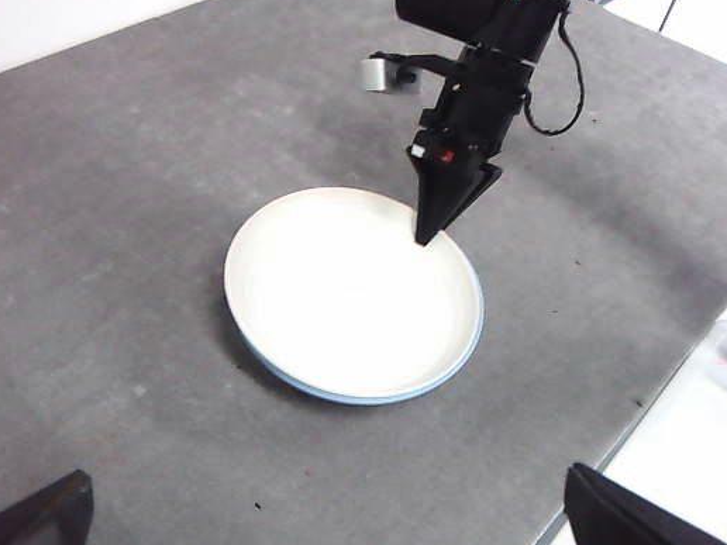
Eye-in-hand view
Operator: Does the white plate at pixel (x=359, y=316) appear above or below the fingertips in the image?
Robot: Above
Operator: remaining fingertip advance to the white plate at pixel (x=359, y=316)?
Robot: Approx. 15.8 in
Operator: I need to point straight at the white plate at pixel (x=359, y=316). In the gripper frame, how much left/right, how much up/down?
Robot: Right by 0.9 in and down by 4.1 in
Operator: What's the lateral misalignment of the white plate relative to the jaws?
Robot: Right by 0.9 in
